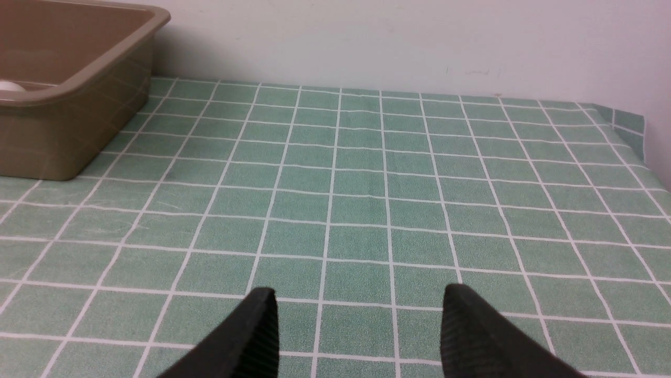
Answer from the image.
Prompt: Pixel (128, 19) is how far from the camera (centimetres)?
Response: 49.6 cm.

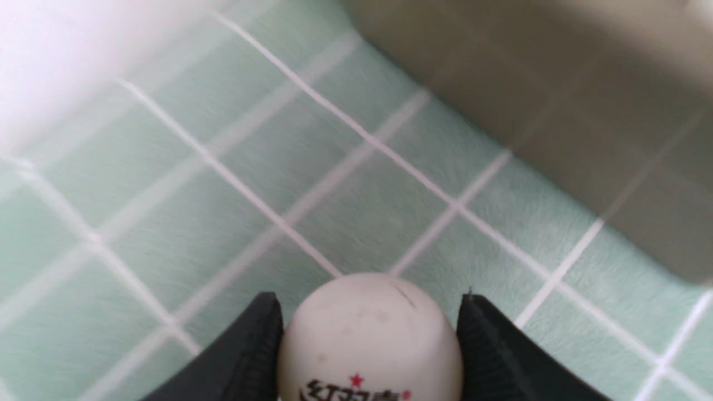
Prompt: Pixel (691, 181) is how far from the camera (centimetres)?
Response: 12.2 cm.

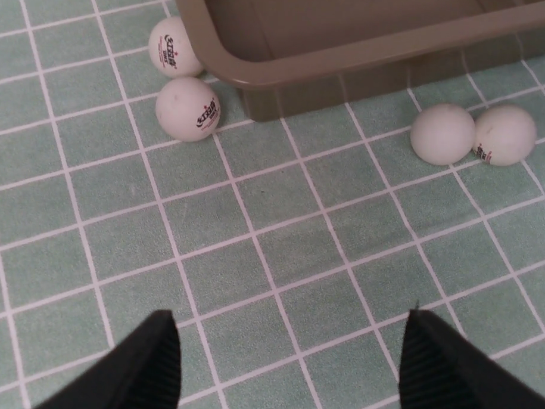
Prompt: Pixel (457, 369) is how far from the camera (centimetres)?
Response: 8.8 cm.

